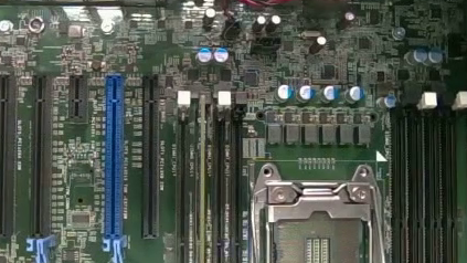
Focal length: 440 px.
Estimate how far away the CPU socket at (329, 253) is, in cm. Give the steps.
Actual size ≈ 7.8 cm
Edge pixels: (251, 254), (384, 253)
Size in the image = √((384 − 251)² + (254 − 253)²) = 133 px
Distance from the camera = focal length × actual size ÷ size in the image = 440 × 7.8 ÷ 133 = 25.8 cm
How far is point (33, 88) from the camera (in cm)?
24.8
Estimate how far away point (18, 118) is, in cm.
24.8
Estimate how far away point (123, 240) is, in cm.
24.4
